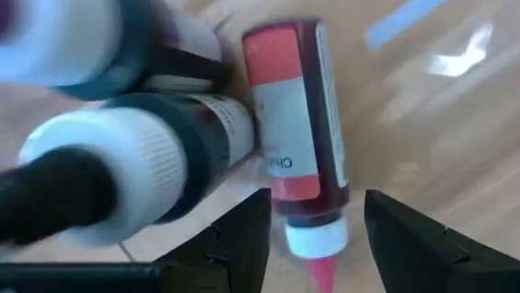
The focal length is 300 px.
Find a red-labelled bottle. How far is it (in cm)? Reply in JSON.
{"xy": [299, 131], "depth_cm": 10.8}
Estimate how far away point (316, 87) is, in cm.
10.7
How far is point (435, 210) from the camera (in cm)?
15.0
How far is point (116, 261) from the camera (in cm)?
16.5
